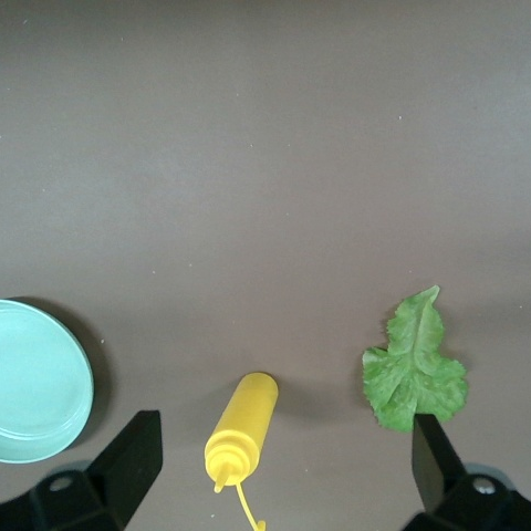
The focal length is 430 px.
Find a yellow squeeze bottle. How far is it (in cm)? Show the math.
Position in the image: (233, 447)
Edge pixels: (206, 446), (260, 451)
Apparent size = √((260 − 206)² + (451 − 446)²) = 54 px
True size ≈ 4.6 cm
Depth = focal length × true size / apparent size = 430 × 4.6 / 54 = 36.6 cm
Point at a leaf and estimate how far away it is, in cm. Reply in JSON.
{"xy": [408, 381], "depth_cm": 47.8}
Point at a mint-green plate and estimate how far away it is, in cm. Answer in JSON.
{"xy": [27, 376], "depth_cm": 50.3}
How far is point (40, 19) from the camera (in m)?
0.442
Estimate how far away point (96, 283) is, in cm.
48.6
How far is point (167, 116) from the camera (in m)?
0.452
